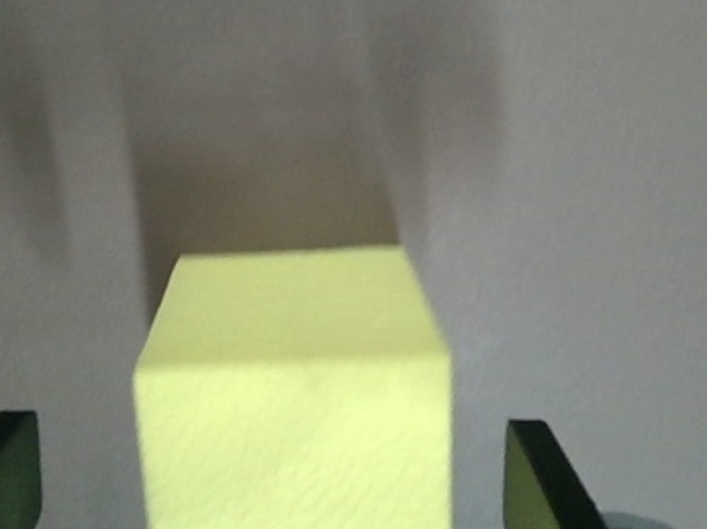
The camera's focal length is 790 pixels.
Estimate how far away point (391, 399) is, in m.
0.149
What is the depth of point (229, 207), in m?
0.206
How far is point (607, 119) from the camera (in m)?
0.205
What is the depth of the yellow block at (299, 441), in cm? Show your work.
Physical size: about 5.8 cm
Opposite edges: (142, 449), (450, 434)
Size in the image = sqrt((450 - 142)^2 + (449 - 434)^2) = 308 px
Distance from the camera = focal length * physical size / size in the image = 790 * 5.8 / 308 = 14.9 cm
